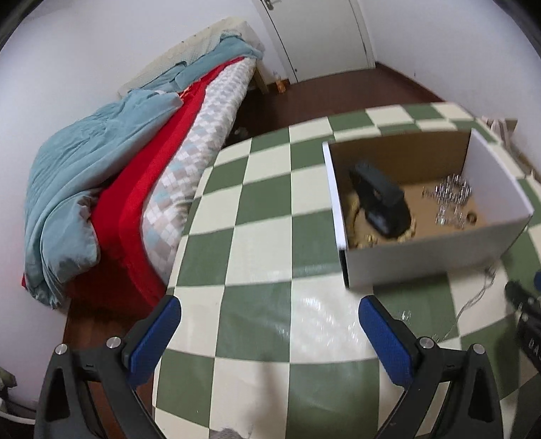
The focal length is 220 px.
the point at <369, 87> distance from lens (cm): 137.7
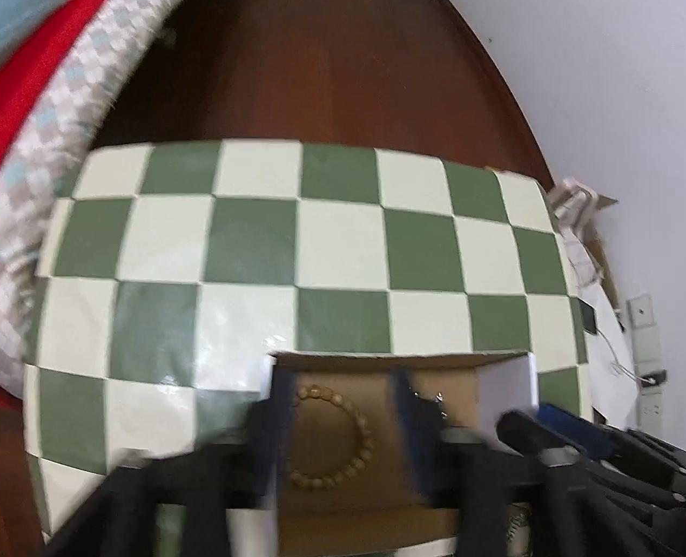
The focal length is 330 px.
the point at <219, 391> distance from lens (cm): 21.8
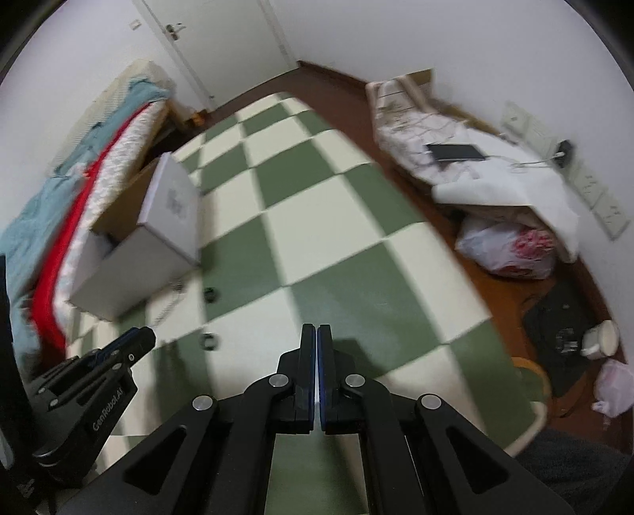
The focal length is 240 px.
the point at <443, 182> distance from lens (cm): 48.1
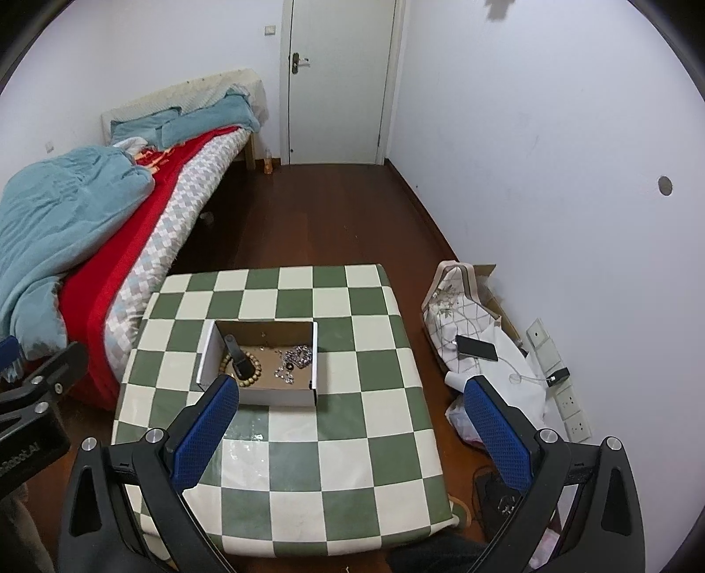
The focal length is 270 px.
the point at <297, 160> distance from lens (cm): 216.3
